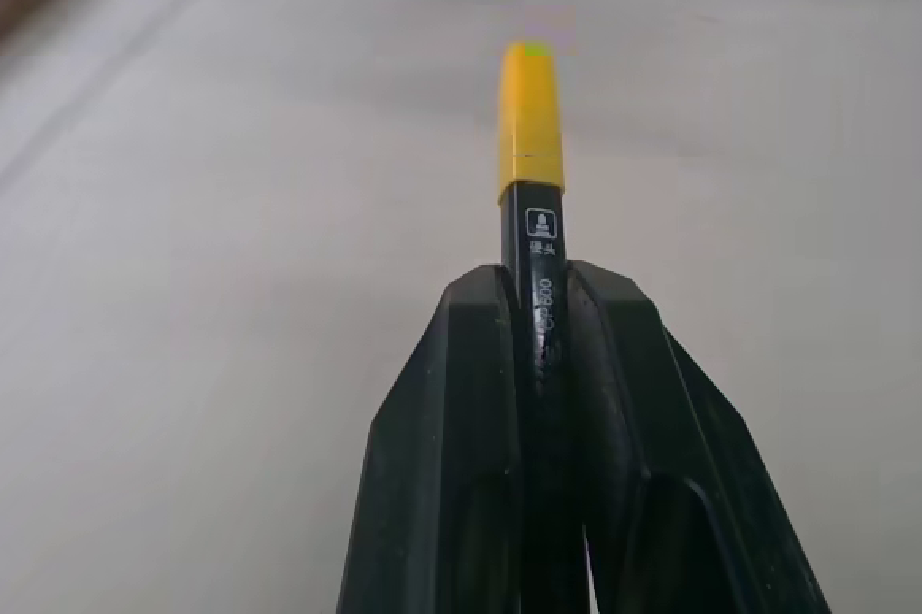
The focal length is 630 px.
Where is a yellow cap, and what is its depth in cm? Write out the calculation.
Location: (529, 105)
Edges: (500, 122), (559, 122)
Apparent size = 559 − 500 = 59 px
Physical size ≈ 1.1 cm
Depth = focal length × physical size / apparent size = 630 × 1.1 / 59 = 11.7 cm
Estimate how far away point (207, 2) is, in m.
0.240
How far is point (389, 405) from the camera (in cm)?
6.7
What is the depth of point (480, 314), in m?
0.075
